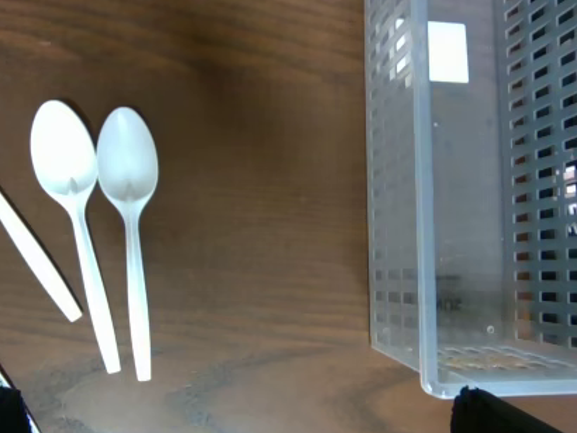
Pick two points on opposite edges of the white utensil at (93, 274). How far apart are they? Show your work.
Physical size ≈ 17.3 cm
Endpoints: (49, 101), (117, 369)
Apparent size = sqrt((117 - 49)^2 + (369 - 101)^2) = 276 px
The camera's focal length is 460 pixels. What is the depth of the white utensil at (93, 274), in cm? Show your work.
Distance from the camera = focal length * physical size / apparent size = 460 * 17.3 / 276 = 28.8 cm
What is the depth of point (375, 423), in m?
0.31
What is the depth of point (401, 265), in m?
0.26
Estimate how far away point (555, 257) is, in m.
0.30
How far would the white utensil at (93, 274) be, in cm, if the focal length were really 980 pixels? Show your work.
Distance from the camera = focal length * physical size / apparent size = 980 * 17.3 / 276 = 61.4 cm
